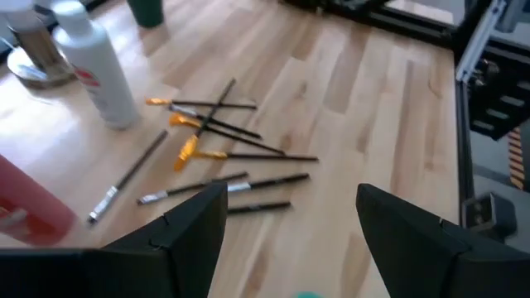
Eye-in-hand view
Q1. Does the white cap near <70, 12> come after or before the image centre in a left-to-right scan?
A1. before

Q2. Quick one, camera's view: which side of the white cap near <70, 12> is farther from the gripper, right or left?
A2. left

